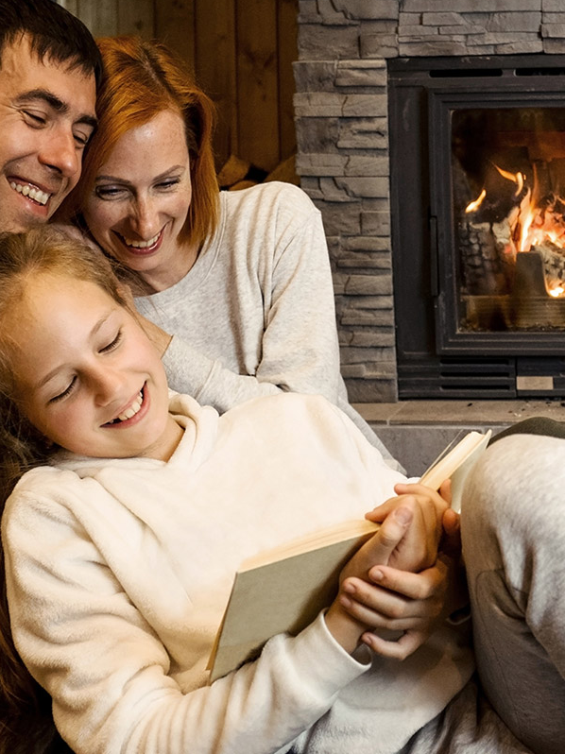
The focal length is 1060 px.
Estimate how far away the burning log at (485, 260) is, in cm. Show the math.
Edge pixels: (472, 217), (477, 295)
True size ≈ 18.7 cm
Size in the image = sqrt((477 - 472)^2 + (295 - 217)^2) = 78 px
Distance from the camera = focal length * true size / size in the image = 1060 * 18.7 / 78 = 254.1 cm
